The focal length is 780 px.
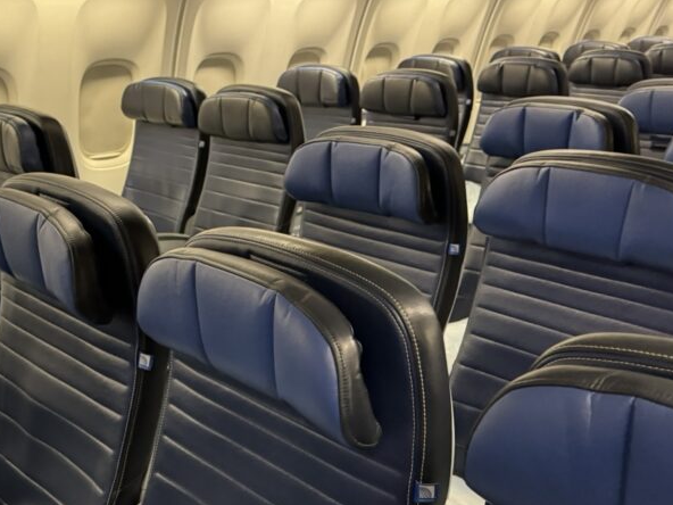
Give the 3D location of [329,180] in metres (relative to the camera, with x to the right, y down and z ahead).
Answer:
(-0.03, -0.22, 2.49)

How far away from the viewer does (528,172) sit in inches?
80.8

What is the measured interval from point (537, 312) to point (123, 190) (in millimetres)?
3058

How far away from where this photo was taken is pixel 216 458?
1.39 meters

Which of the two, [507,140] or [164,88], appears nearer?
[507,140]

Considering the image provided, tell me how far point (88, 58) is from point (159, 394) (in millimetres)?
3919

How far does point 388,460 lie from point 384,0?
728 cm

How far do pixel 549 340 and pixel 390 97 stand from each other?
3.14m

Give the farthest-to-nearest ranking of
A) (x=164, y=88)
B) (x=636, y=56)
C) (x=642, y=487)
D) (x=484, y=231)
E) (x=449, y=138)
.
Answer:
(x=636, y=56), (x=449, y=138), (x=164, y=88), (x=484, y=231), (x=642, y=487)

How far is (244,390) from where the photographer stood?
53.6 inches

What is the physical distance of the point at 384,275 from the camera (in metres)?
1.16

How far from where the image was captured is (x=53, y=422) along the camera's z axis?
171 cm

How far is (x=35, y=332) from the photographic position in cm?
183

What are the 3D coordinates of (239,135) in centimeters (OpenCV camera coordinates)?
(-47, -55, 373)

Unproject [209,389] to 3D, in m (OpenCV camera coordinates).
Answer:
(-0.24, 0.25, 1.42)

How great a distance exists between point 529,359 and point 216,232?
1.09 meters

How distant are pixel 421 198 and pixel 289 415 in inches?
47.6

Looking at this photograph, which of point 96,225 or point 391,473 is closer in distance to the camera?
point 391,473

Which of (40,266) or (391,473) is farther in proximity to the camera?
(40,266)

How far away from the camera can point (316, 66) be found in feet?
16.6

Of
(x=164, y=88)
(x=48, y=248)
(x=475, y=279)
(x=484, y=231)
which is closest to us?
(x=48, y=248)

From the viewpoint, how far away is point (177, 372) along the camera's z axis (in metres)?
1.48

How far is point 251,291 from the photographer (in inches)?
46.5
